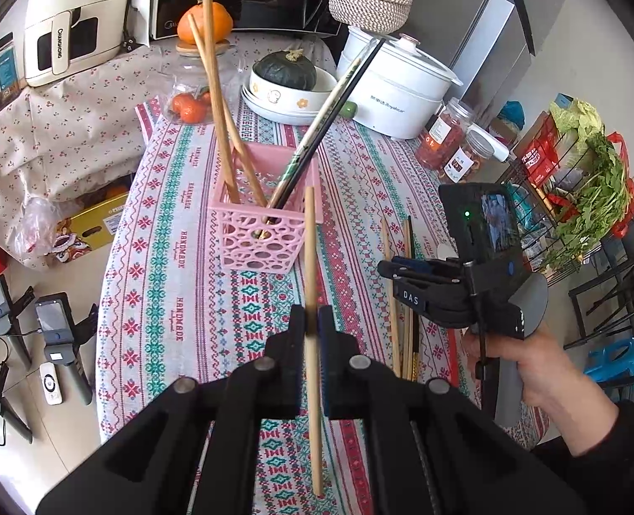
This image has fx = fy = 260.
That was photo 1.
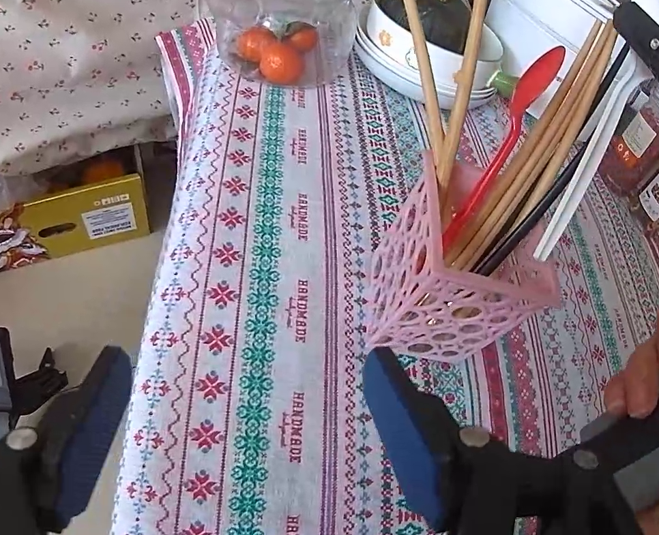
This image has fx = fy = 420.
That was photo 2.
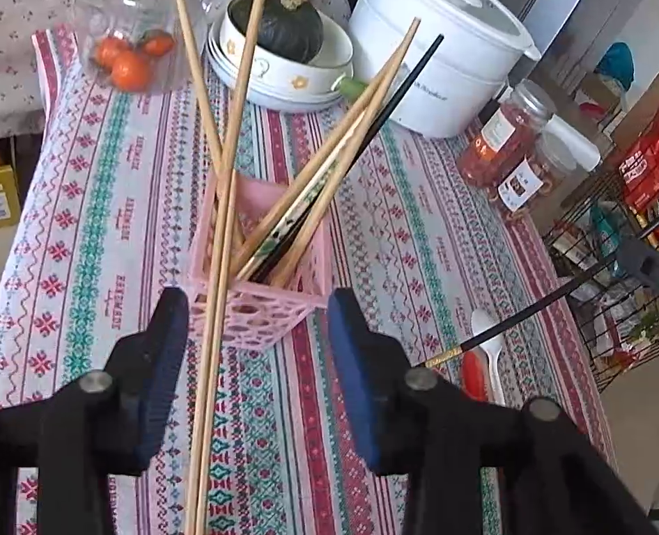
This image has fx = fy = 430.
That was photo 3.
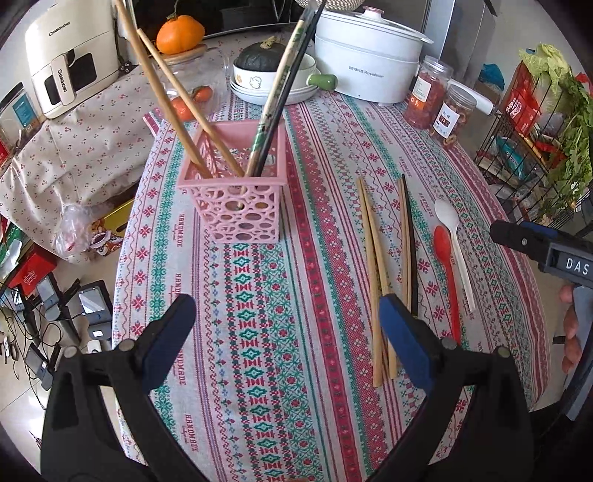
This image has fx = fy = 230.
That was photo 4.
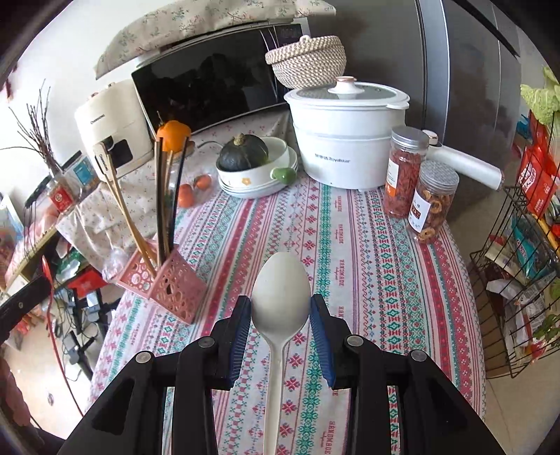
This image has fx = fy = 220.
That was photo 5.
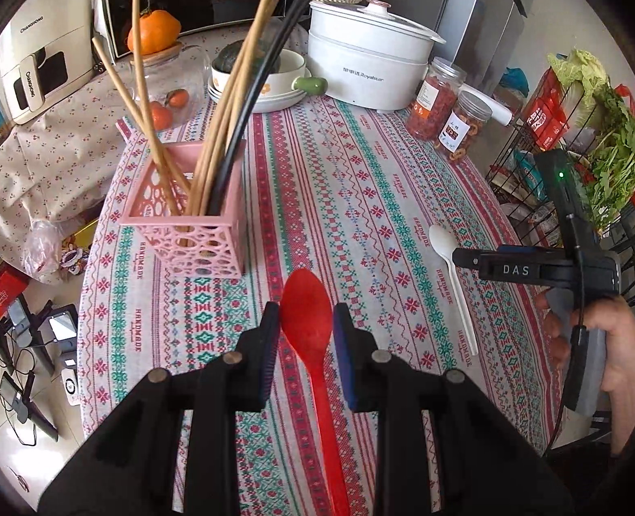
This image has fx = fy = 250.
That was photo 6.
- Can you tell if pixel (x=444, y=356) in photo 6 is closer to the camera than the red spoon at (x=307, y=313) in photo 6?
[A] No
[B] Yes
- A
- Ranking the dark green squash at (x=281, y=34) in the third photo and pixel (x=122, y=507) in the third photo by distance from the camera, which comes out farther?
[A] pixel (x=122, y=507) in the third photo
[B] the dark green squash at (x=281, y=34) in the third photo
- B
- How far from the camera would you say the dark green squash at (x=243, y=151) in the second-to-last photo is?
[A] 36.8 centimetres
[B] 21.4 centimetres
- A
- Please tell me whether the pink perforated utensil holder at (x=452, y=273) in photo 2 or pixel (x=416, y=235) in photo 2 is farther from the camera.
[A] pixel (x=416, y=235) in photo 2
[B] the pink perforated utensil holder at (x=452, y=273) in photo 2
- A
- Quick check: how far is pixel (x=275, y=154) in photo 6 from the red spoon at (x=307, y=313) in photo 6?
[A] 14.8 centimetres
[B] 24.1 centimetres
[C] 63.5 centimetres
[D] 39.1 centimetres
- B
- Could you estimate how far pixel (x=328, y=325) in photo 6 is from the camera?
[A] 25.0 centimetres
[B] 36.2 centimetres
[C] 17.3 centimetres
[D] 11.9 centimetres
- D
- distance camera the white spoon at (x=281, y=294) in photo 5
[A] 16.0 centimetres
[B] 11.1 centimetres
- B
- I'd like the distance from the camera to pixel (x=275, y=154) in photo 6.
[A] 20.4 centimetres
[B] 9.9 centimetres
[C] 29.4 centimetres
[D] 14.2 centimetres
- C
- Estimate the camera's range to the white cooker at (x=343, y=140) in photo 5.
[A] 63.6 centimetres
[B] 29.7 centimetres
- B
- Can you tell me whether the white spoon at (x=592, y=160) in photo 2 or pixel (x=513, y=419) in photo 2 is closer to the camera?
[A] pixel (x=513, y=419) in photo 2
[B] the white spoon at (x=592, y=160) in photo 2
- B
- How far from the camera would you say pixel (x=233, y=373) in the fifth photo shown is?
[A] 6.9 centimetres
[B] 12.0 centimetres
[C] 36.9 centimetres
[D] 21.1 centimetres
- A
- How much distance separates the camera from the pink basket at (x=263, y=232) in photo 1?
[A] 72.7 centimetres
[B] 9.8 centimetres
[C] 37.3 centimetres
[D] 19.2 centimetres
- D
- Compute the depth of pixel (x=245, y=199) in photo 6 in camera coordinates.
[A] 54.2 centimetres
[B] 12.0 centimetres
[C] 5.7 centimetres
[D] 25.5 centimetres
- D
